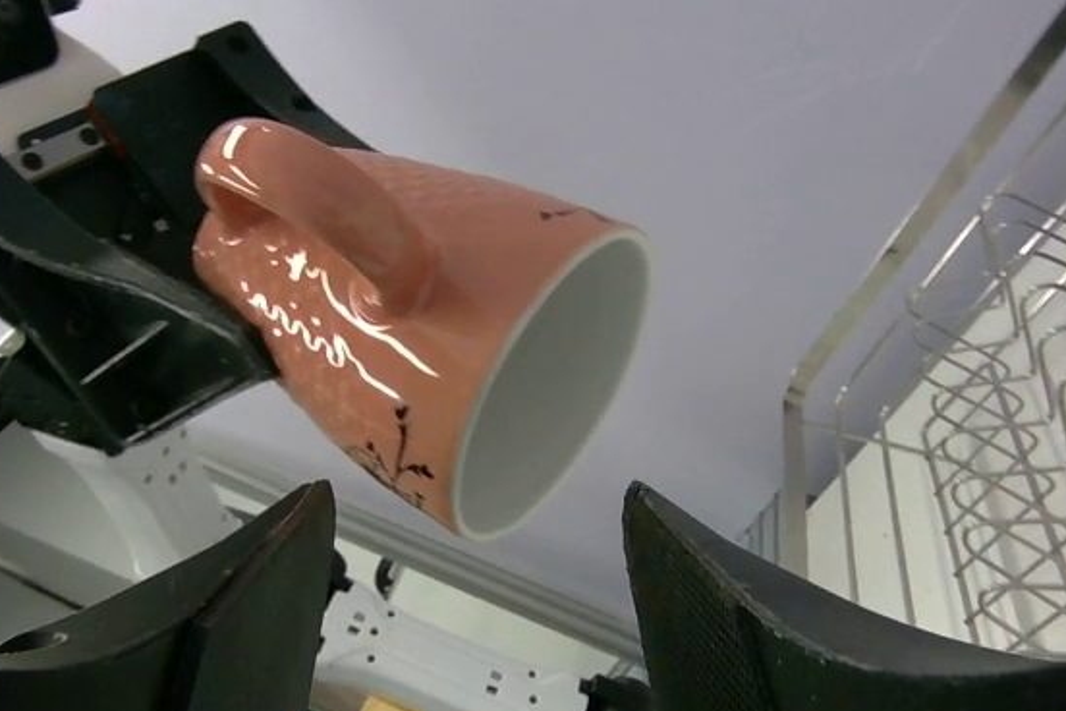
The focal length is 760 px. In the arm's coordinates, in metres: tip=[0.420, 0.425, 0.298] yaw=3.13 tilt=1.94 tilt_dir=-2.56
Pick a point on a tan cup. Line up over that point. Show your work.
Tan cup: pixel (447, 315)
Where the gripper would land: (473, 472)
Gap right in the image ~ 0.024 m, ignoring height (the point only appears left of the landing spot because of the viewpoint)
Gap up in the image ~ -0.011 m, ignoring height (the point only appears above the landing spot because of the viewpoint)
Image right, in the arm's axes = (cos(yaw), sin(yaw)) = (cos(3.13), sin(3.13)) = (-1.000, 0.012)
Image up, in the arm's axes = (-sin(yaw), cos(yaw)) = (-0.012, -1.000)
Move = gap right * image right + gap up * image up = 0.024 * (-1.000, 0.012) + (-0.011) * (-0.012, -1.000) = (-0.024, 0.011) m
Goal = tip + move = (0.420, 0.425) + (-0.024, 0.011) = (0.396, 0.436) m
Length of the move = sqrt((-0.024)**2 + 0.011**2) = 0.026 m
Already lined up (within 0.02 m)? 0.026 >= 0.02, so no
